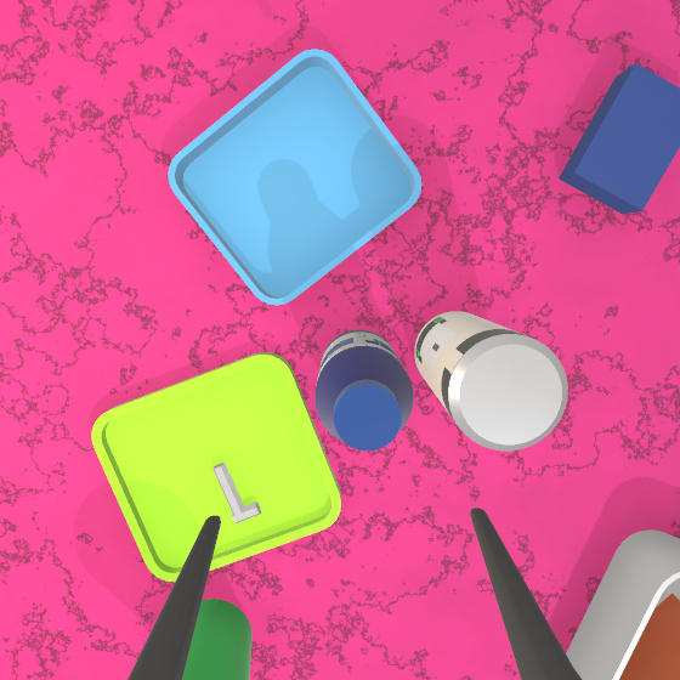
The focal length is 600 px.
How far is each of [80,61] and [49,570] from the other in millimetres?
337

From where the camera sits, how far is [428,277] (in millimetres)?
389

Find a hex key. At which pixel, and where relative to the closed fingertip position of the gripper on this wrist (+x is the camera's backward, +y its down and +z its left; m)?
[233,496], offset (-0.222, 0.052, 0.072)

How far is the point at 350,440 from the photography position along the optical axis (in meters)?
0.27

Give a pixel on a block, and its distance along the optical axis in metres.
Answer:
(628,141), 0.353 metres

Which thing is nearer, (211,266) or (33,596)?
(211,266)

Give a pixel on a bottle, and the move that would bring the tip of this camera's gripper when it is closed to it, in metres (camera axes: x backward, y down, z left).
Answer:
(363, 390), offset (-0.090, -0.029, -0.009)

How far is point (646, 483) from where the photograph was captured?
1.333 ft

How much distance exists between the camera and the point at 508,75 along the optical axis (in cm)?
37.3

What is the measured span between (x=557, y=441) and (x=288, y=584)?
0.21m

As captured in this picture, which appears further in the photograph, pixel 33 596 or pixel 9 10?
pixel 33 596

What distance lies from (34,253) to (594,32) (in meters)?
0.38

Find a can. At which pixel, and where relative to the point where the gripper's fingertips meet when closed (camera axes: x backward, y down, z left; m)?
(492,380), offset (-0.086, -0.034, -0.065)

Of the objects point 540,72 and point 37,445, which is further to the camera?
point 37,445

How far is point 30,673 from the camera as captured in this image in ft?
1.40

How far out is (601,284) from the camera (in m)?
0.39

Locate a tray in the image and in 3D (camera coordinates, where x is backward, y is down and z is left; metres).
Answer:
(208, 431), at (-0.399, 0.061, 0.088)

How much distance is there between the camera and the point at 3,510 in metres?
0.41

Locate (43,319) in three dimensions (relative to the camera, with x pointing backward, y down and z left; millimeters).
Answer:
(-393, -13, 194)

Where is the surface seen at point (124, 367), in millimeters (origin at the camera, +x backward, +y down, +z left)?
(-397, 18, 143)

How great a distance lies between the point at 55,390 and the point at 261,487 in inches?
5.97

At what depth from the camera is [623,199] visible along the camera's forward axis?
1.171ft
